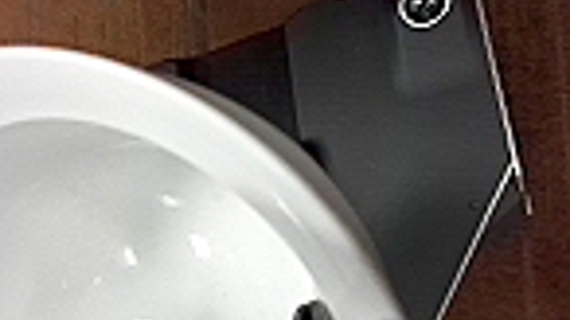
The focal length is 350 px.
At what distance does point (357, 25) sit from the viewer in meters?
0.43

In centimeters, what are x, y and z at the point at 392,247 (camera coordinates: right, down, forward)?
(11.8, 9.7, 38.5)

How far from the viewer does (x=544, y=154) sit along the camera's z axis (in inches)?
23.46

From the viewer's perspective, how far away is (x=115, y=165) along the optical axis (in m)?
0.16

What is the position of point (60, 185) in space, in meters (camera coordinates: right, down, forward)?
(-0.102, 0.012, 0.161)

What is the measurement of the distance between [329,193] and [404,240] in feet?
0.97

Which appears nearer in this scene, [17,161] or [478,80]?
[17,161]

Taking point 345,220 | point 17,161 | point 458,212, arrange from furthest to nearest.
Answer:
point 458,212, point 17,161, point 345,220

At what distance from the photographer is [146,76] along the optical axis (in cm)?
11.1

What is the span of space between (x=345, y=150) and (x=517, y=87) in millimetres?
389

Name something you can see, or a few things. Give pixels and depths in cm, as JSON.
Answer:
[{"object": "white bowl", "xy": [103, 224], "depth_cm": 16.6}]

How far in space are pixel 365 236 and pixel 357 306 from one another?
0.02 meters

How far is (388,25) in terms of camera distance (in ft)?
1.35

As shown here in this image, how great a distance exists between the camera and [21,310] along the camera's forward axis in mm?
159

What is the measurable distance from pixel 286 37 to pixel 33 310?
0.40 meters

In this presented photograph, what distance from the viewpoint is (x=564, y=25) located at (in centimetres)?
57.5

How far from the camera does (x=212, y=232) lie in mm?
163

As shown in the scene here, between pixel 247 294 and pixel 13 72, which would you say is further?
pixel 247 294
